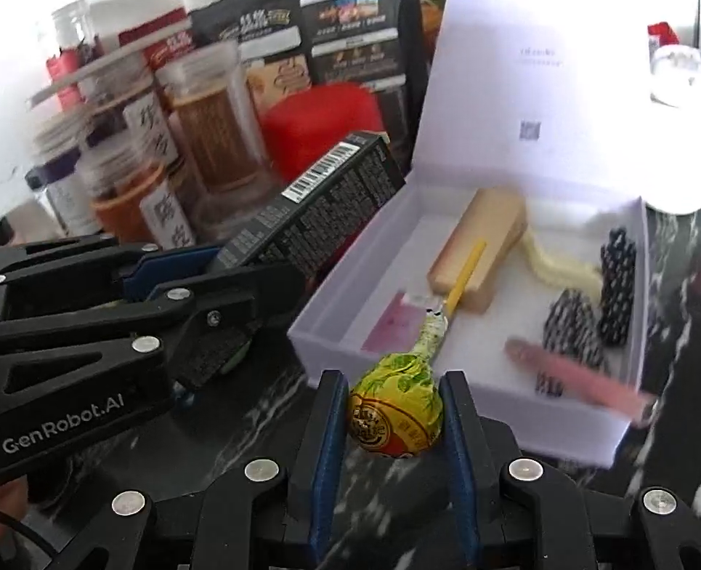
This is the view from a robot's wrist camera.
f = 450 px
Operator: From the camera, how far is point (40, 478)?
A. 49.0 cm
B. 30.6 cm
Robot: B
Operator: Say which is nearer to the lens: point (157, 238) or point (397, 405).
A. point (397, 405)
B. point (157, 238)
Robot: A
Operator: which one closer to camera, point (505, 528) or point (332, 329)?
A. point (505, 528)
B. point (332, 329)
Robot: A
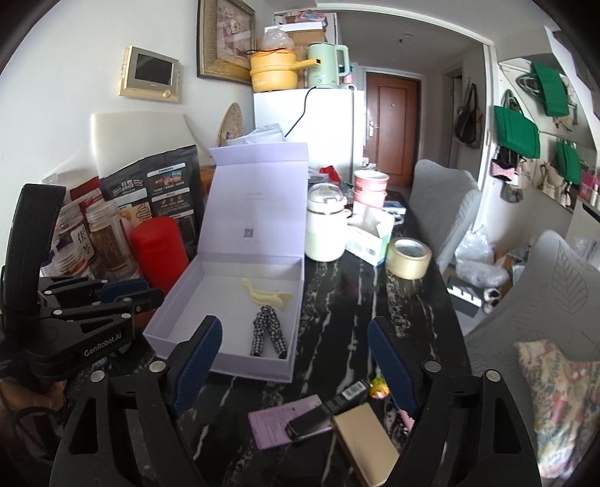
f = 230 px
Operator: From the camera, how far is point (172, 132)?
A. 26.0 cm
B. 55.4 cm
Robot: B
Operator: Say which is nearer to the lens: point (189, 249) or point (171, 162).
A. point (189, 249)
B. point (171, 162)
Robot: B
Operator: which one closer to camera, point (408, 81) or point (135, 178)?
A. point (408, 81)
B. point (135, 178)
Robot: B
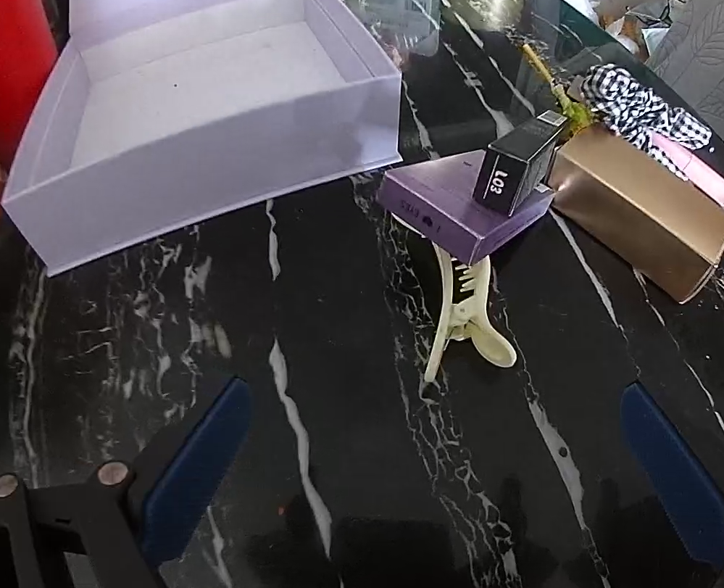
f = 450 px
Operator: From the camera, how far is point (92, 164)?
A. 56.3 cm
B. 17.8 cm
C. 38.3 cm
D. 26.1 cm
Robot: B
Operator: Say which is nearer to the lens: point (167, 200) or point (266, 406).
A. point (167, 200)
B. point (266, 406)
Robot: B
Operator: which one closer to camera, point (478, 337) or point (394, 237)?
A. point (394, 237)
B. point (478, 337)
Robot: B
